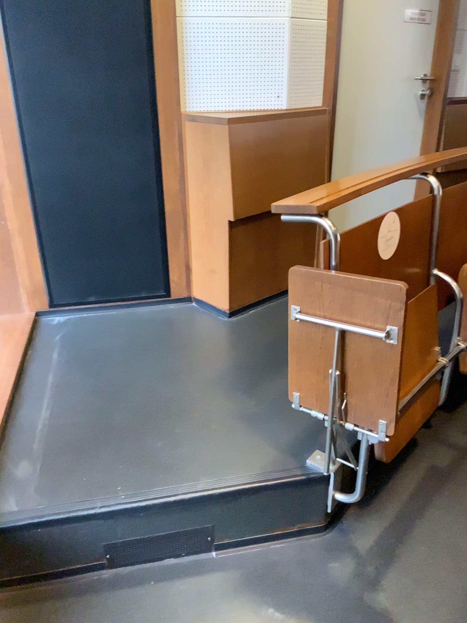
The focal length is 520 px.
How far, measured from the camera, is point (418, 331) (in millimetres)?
1612

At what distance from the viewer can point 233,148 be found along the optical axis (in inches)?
84.6

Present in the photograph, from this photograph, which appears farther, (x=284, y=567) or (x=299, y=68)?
(x=299, y=68)

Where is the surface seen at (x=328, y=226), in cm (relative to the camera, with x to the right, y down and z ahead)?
(25, -21, 138)

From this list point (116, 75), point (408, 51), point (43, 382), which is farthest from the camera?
point (408, 51)

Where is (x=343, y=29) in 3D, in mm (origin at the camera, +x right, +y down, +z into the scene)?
(538, -1340, 2537)

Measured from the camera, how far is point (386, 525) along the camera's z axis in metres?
1.62

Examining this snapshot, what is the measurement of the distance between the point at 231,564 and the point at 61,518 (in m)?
0.50

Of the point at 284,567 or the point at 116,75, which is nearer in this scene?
the point at 284,567

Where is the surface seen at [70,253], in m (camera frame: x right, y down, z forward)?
(-0.74, -0.24, 2.40)

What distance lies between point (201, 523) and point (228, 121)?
152cm

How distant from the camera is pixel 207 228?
7.81 ft

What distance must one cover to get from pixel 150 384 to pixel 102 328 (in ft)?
1.78

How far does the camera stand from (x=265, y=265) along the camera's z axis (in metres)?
2.54

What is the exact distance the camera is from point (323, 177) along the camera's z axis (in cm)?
263

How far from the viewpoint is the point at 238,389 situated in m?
1.91

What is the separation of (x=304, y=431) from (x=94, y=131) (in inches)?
58.8

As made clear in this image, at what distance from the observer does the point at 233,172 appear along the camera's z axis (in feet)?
7.17

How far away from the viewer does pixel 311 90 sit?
2.42m

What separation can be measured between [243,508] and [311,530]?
0.25m

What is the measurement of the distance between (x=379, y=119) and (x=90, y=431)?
2257 millimetres

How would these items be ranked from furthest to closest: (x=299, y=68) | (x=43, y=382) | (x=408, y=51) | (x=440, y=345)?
1. (x=408, y=51)
2. (x=299, y=68)
3. (x=43, y=382)
4. (x=440, y=345)

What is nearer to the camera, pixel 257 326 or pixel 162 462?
pixel 162 462
